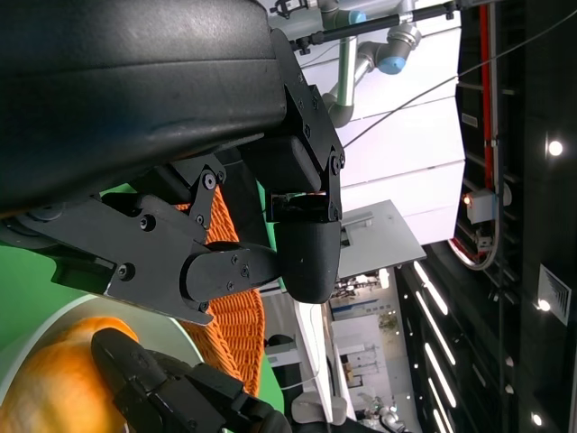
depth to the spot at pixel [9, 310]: 24 cm
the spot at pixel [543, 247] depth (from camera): 380 cm
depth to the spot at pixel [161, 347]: 29 cm
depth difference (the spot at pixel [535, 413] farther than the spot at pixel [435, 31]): 279 cm
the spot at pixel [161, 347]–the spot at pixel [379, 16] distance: 167 cm
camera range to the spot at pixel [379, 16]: 154 cm
